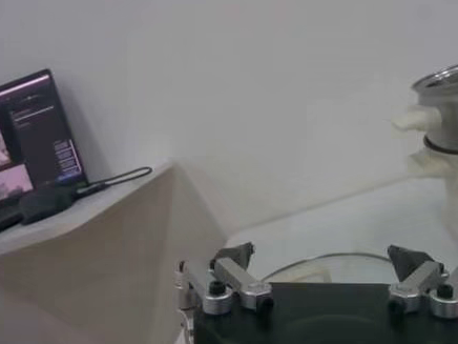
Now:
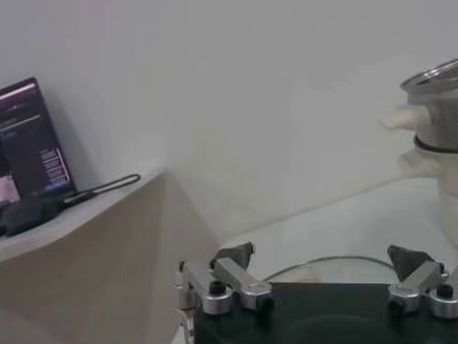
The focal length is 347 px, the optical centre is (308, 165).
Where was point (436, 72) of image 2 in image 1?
[447, 73]
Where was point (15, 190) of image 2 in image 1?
[28, 180]
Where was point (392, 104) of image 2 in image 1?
[403, 105]
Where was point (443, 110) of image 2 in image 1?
[455, 113]
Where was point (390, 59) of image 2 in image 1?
[400, 59]
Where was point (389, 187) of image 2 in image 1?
[395, 186]
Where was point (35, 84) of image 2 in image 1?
[49, 76]
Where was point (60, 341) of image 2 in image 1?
[68, 328]
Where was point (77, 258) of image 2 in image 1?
[86, 247]
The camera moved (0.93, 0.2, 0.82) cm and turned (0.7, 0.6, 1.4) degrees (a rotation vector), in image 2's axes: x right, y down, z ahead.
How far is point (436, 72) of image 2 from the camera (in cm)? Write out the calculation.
Match in image 1: (447, 73)
Lens distortion: small
Without the rotation = (447, 73) rotated by (-0.7, -0.6, -1.4) degrees = (440, 75)
Disparity in x = 440 - 436 = 4 px, too small to triangulate
Depth by eye: about 48.3 cm
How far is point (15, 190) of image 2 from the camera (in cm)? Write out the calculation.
Match in image 1: (28, 180)
Lens distortion: small
Without the rotation = (28, 180) rotated by (-0.7, -0.6, -1.4) degrees = (22, 191)
Disparity in x = 22 - 15 = 7 px, too small to triangulate
Depth by eye: about 74.2 cm
